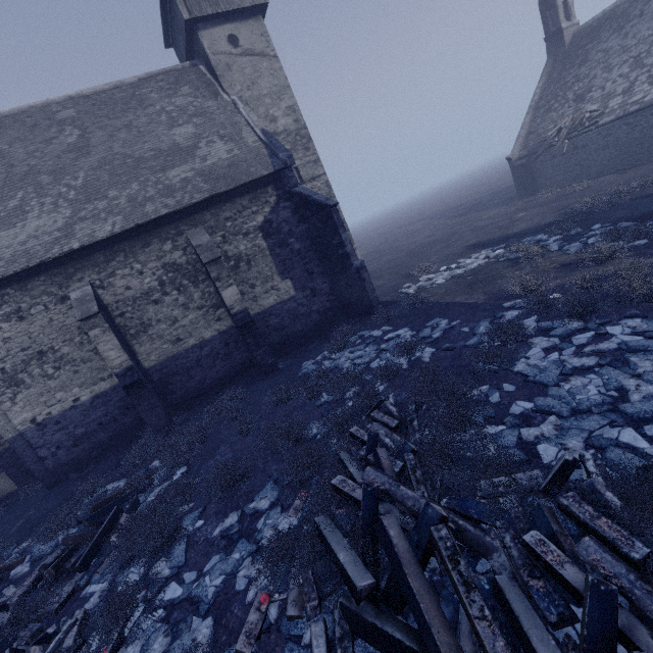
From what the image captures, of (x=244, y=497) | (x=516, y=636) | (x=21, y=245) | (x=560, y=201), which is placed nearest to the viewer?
(x=516, y=636)

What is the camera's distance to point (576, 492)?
3754 millimetres

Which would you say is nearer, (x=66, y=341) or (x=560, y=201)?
(x=66, y=341)

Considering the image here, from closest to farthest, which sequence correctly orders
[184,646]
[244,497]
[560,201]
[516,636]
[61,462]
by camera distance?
[516,636]
[184,646]
[244,497]
[61,462]
[560,201]

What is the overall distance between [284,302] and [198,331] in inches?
141

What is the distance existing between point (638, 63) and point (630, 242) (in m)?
16.8

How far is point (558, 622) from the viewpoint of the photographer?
2777 mm

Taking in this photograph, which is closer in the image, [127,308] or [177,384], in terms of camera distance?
[127,308]

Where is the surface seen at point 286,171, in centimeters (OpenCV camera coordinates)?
(-164, -630, 1331)

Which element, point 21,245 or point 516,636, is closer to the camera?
point 516,636

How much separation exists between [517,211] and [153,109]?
829 inches

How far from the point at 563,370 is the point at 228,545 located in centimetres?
661

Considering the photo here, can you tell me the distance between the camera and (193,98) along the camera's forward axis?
1411 centimetres

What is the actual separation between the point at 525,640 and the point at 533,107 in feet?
103

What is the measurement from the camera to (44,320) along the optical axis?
36.1ft

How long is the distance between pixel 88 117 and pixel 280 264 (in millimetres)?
9649

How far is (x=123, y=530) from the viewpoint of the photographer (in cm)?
670

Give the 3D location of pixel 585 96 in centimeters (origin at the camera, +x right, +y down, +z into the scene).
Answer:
(1620, -1441, 2045)

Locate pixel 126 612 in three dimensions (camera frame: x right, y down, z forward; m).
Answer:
(-3.04, 4.33, 4.95)

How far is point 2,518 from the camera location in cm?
1102

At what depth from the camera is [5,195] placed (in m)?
11.5

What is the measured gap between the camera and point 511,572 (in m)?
3.32

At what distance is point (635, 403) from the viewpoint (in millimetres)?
4582
